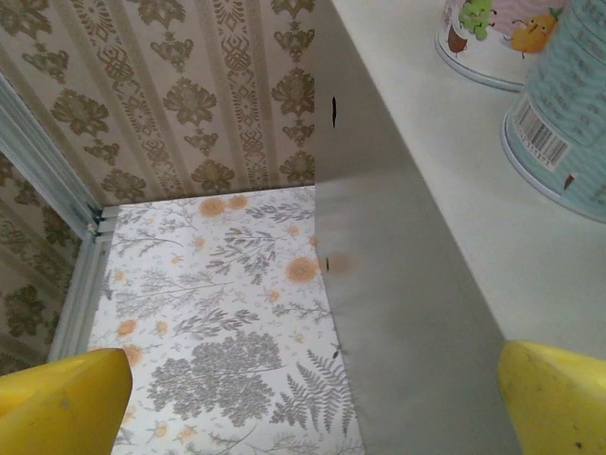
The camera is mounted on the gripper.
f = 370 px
Which is closest to the gripper fingers — the teal can or the pineapple label near (493, 40)? Reply in plain English.
That would be the teal can.

